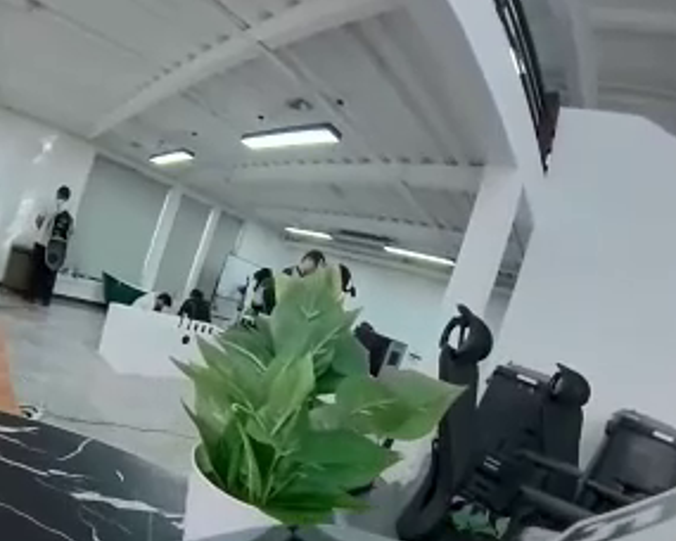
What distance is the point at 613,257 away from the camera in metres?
2.686

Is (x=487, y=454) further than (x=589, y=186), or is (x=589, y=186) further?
(x=589, y=186)

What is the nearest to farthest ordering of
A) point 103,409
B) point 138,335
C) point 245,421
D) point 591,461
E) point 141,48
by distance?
point 245,421, point 591,461, point 103,409, point 141,48, point 138,335

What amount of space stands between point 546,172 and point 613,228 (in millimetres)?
866

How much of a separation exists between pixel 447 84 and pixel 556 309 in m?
1.927

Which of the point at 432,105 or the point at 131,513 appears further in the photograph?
the point at 432,105

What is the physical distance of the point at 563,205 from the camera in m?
3.124

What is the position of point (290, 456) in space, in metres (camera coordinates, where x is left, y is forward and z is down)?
(0.031, 0.220, 0.127)

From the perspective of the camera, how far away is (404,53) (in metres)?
2.213

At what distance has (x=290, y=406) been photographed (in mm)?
238

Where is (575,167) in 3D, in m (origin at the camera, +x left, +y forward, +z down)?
(-2.226, 3.184, -1.049)

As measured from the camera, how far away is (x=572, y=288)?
279.7cm

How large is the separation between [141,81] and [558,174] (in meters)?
4.148

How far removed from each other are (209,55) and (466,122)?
1.977m

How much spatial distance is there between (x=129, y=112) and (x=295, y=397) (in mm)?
4463

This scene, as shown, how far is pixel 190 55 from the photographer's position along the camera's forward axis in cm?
277.9

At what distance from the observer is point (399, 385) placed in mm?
276

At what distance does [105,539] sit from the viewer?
0.624 ft

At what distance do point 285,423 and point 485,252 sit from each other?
2585mm

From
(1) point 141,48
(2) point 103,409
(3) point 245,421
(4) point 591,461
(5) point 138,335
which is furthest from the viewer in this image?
(5) point 138,335

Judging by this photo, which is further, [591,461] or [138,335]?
[138,335]

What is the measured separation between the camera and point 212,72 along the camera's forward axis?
266.3 centimetres

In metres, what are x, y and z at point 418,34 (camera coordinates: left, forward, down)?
(-0.484, 2.008, -1.391)
